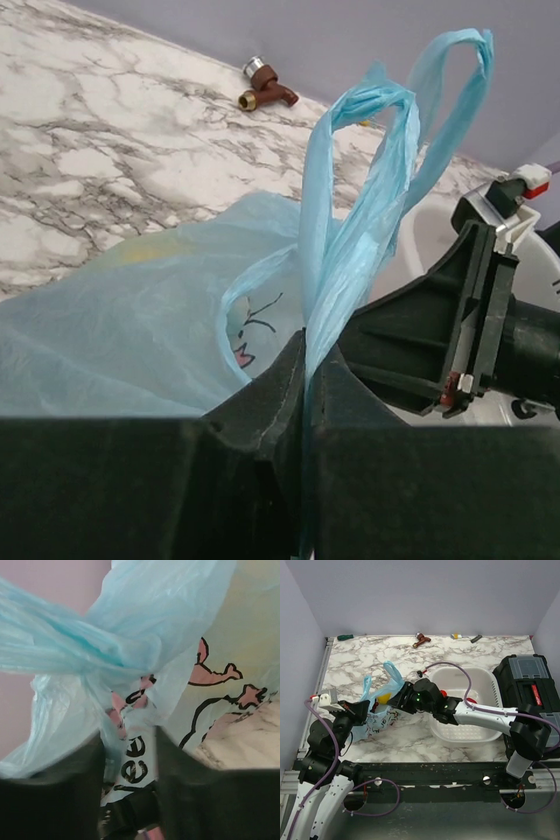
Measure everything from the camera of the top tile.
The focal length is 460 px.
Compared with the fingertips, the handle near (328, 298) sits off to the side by 5 mm right.
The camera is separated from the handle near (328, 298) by 127 mm.
